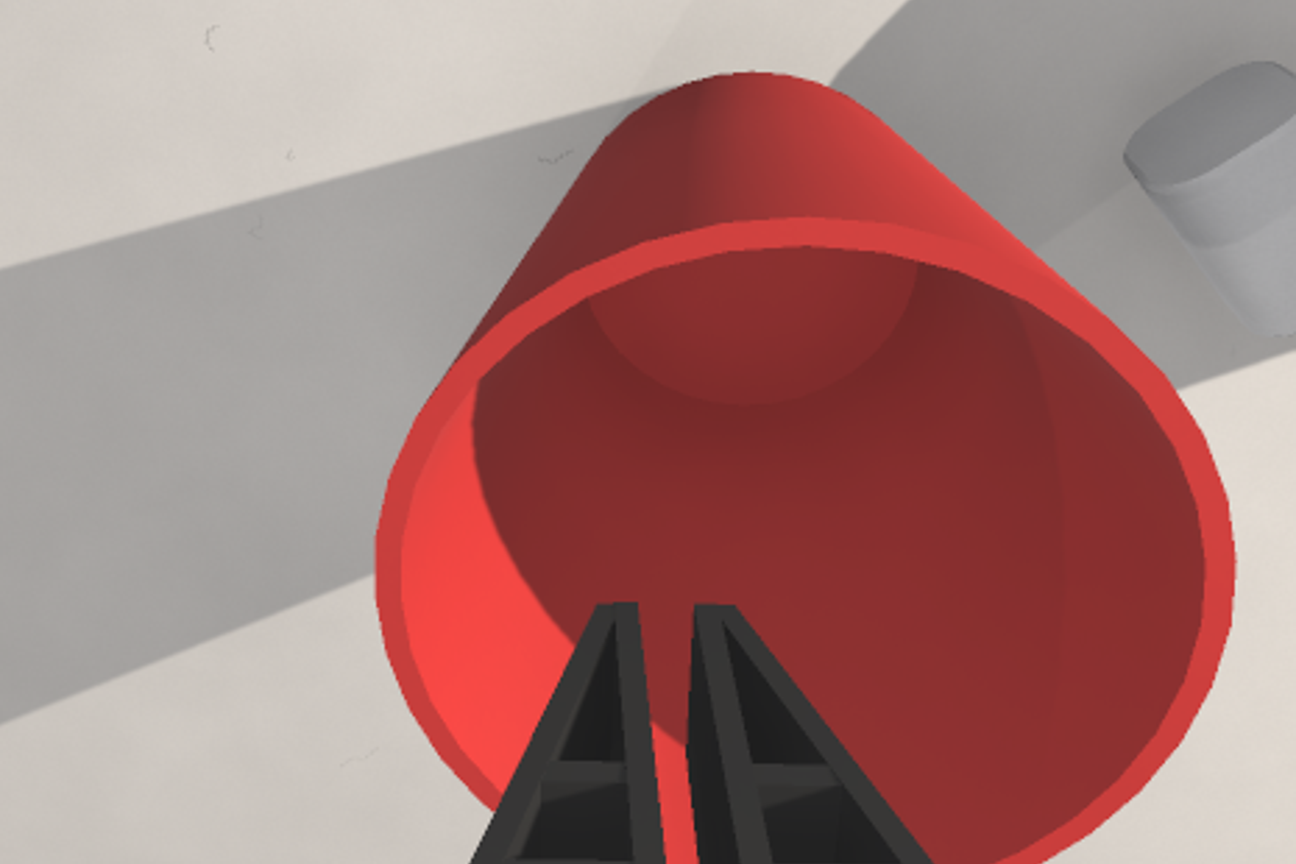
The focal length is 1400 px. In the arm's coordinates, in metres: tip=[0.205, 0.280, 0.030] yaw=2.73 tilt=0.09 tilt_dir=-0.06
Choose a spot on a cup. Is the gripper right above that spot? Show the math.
Cup: pixel (815, 483)
Going straight down, the gripper lands at: (670, 180)
Gap right in the image ≈ 0.026 m
Gap up in the image ≈ -0.044 m
Image right, in the arm's axes = (cos(yaw), sin(yaw)) = (cos(2.73), sin(2.73)) = (-0.916, 0.400)
Image up, in the arm's axes = (-sin(yaw), cos(yaw)) = (-0.400, -0.916)
Move = gap right * image right + gap up * image up = 0.026 * (-0.916, 0.400) + (-0.044) * (-0.400, -0.916) = (-0.006, 0.051) m
New position = tip + move = (0.205, 0.280) + (-0.006, 0.051) = (0.199, 0.331) m
Distance to move = sqrt((-0.006)^2 + 0.051^2) = 0.051 m
Lined up (within 0.02 m)? 0.051 >= 0.02, so no
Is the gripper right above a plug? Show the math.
Plug: pixel (1230, 188)
Going straight down, the gripper lands at: (670, 180)
Gap right in the image ≈ 0.080 m
Gap up in the image ≈ 0.011 m
Image right, in the arm's axes = (cos(yaw), sin(yaw)) = (cos(2.73), sin(2.73)) = (-0.916, 0.400)
Image up, in the arm's axes = (-sin(yaw), cos(yaw)) = (-0.400, -0.916)
Move = gap right * image right + gap up * image up = 0.080 * (-0.916, 0.400) + 0.011 * (-0.400, -0.916) = (-0.078, 0.022) m
New position = tip + move = (0.205, 0.280) + (-0.078, 0.022) = (0.127, 0.302) m
Distance to move = sqrt((-0.078)^2 + 0.022^2) = 0.081 m
Lined up (within 0.02 m)? 0.081 >= 0.02, so no
